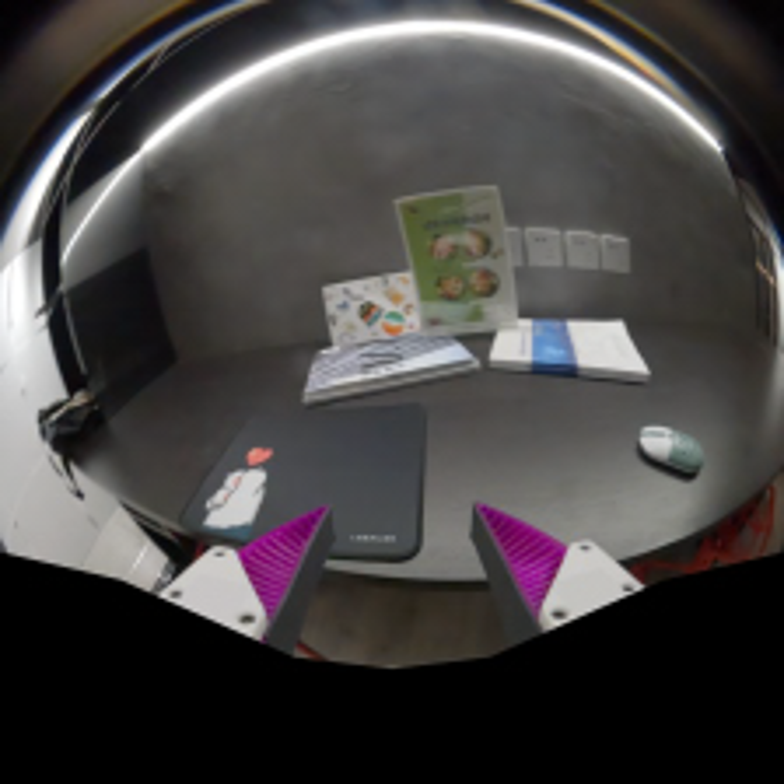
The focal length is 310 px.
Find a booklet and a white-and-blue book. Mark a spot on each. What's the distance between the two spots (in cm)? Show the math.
Booklet: pixel (386, 362), depth ≈ 57.1 cm
White-and-blue book: pixel (568, 344), depth ≈ 49.7 cm
Difference across the image ≈ 33.9 cm
Depth difference = 57.1 - 49.7 = 7.4 cm
Total distance = √(difference across the image² + depth difference²) = √(33.9² + 7.4²) = 34.7 cm
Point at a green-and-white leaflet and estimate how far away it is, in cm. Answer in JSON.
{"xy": [449, 246], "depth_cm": 56.2}
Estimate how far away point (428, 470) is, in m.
0.326
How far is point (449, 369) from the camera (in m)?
0.505
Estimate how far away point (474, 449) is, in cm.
34.4
